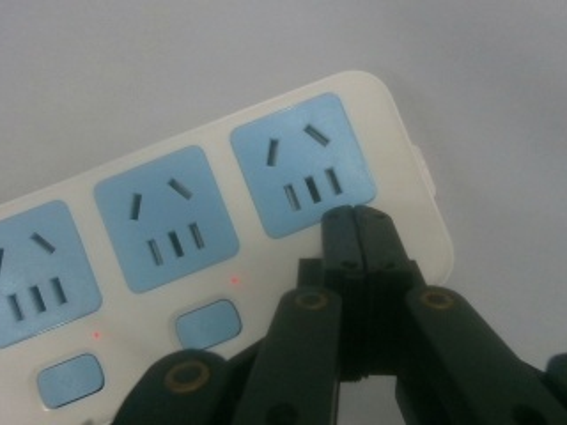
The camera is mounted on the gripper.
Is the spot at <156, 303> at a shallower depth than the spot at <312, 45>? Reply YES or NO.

YES

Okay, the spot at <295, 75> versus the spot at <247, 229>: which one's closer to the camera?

The spot at <247, 229>

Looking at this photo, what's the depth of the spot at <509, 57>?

13.7 centimeters

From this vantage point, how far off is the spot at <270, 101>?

11.4 centimeters

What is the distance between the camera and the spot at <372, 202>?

10.9 centimeters

